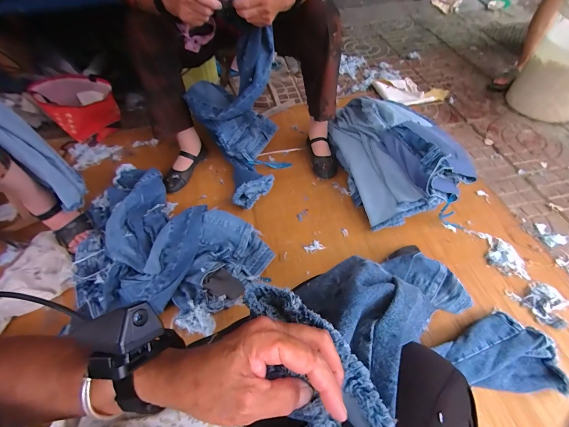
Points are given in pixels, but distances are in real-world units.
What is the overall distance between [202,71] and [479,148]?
136.8 centimetres

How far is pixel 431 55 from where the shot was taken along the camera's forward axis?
162.9 centimetres

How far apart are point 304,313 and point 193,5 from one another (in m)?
0.703

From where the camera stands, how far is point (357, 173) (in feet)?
2.864

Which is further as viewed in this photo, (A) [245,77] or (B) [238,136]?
(B) [238,136]

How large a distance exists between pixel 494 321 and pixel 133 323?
29.07 inches

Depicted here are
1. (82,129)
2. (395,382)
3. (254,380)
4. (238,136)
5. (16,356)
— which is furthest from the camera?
(82,129)

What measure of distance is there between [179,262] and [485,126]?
1.293 meters

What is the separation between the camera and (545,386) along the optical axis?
54.6 centimetres

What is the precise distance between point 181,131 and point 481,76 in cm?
165.5

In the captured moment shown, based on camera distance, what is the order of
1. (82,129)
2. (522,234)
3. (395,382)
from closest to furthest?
(395,382)
(522,234)
(82,129)

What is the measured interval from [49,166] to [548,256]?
139.7cm

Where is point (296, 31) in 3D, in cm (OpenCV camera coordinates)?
(3.4, -50.7, 75.3)

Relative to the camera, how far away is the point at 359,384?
19.8 centimetres

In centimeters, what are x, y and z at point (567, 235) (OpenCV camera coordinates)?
(83.2, 6.6, 79.2)

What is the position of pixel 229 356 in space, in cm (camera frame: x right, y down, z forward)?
(-3.7, 9.6, 18.1)

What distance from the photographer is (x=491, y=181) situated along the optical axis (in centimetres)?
92.7

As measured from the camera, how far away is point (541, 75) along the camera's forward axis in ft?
3.531

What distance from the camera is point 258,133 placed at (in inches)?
41.98

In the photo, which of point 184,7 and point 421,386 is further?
point 184,7

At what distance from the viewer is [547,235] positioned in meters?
0.793

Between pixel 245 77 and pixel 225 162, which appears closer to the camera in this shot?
pixel 245 77

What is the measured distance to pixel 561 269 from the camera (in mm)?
718
